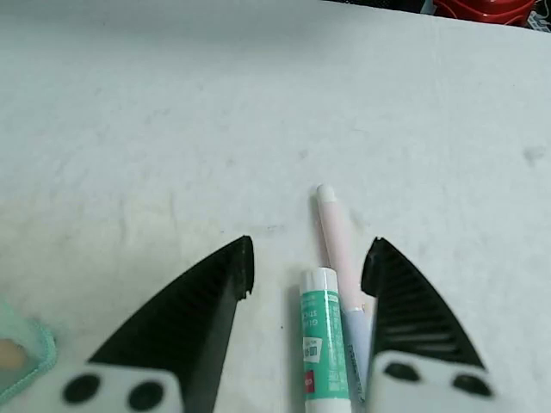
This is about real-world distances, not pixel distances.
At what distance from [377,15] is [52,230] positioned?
1.436 ft

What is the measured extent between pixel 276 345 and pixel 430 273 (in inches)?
4.95

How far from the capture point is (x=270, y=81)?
396 millimetres

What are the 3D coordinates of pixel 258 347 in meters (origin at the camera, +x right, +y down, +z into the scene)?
(-0.016, 0.088, 0.245)

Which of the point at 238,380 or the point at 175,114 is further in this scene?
the point at 175,114

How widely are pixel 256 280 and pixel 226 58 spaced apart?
9.98 inches

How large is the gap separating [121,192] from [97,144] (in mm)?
56

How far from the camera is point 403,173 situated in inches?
13.45

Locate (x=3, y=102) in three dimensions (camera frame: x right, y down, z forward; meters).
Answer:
(-0.251, -0.093, 0.346)

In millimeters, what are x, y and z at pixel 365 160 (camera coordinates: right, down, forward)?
(72, -41, 346)

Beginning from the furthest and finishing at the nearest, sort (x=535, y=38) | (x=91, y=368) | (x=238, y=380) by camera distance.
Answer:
1. (x=535, y=38)
2. (x=238, y=380)
3. (x=91, y=368)

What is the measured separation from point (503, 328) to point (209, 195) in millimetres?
232

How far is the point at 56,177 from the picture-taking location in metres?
0.307

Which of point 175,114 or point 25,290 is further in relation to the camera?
point 175,114

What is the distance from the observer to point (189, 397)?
78 millimetres

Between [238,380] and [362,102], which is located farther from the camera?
[362,102]

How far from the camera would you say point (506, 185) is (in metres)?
0.344

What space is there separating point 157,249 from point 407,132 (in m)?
0.250

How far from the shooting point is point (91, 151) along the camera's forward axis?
32.5 centimetres

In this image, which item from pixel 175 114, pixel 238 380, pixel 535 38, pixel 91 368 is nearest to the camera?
pixel 91 368

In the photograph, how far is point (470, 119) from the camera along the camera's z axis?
1.284ft

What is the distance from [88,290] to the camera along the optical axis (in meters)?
0.258

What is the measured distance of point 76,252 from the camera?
27.3 centimetres
